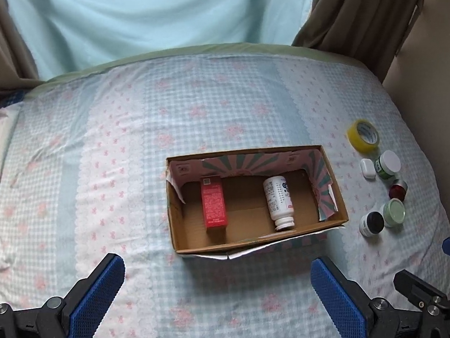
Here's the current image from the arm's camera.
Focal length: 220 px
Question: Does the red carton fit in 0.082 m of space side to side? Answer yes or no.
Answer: Yes.

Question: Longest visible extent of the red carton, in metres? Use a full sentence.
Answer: The maximum extent of the red carton is roughly 0.103 m.

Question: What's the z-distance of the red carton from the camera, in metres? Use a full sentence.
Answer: The estimated depth of the red carton from the camera is 0.436 m.

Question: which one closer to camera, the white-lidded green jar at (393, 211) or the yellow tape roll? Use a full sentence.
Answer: Weighing the white-lidded green jar at (393, 211) against the yellow tape roll for camera distance, the nearer is the white-lidded green jar.

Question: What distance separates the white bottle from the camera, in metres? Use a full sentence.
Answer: The photo places the white bottle at a depth of 0.422 m.

